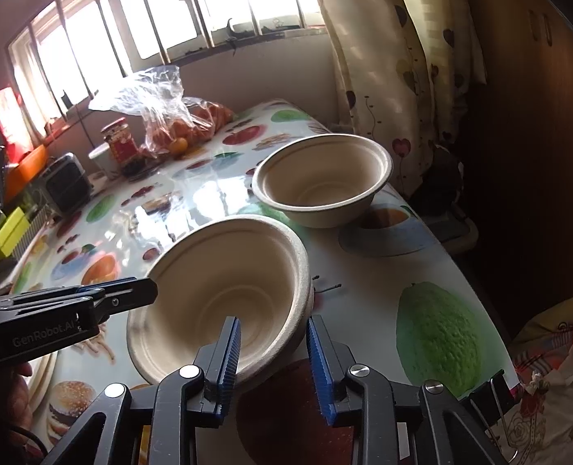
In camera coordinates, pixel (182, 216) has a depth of 12.2 inches.
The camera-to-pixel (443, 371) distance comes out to 4.8 inches.
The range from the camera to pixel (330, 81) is 26.9 inches.
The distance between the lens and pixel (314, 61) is 25.0 inches.
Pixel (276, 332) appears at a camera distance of 6.0 inches.
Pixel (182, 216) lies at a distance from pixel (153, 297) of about 7.1 inches.
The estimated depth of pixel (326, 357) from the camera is 3.2 inches.
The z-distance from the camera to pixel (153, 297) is 5.8 inches.
